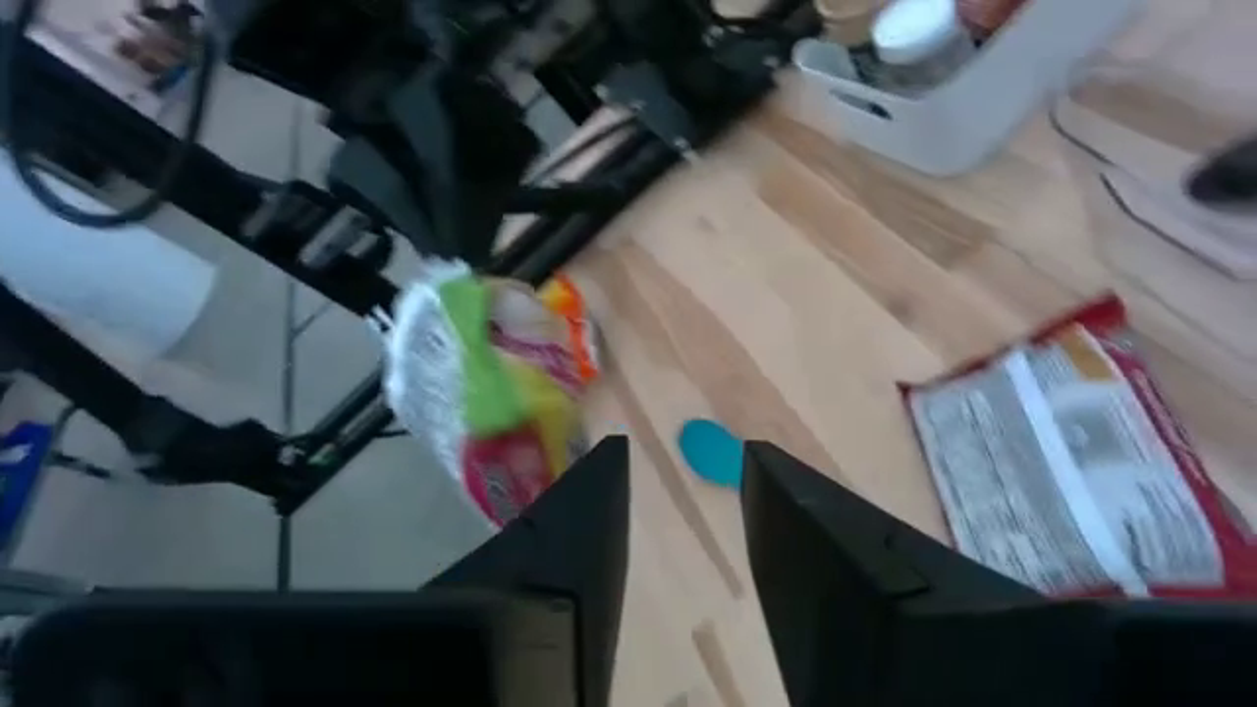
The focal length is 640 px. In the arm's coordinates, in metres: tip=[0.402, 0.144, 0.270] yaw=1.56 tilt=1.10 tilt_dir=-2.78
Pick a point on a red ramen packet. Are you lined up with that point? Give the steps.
Red ramen packet: pixel (1085, 503)
Going straight down, the gripper lands at: (999, 684)
Gap right in the image: about 0.060 m
Gap up in the image: about 0.061 m
Image right, in the arm's axes = (cos(yaw), sin(yaw)) = (cos(1.56), sin(1.56)) = (0.011, 1.000)
Image up, in the arm's axes = (-sin(yaw), cos(yaw)) = (-1.000, 0.011)
Move = gap right * image right + gap up * image up = 0.060 * (0.011, 1.000) + 0.061 * (-1.000, 0.011) = (-0.060, 0.061) m
New position = tip + move = (0.402, 0.144) + (-0.060, 0.061) = (0.342, 0.205) m
Length of the move = sqrt((-0.060)^2 + 0.061^2) = 0.086 m
Lined up (within 0.02 m)? 0.086 >= 0.02, so no
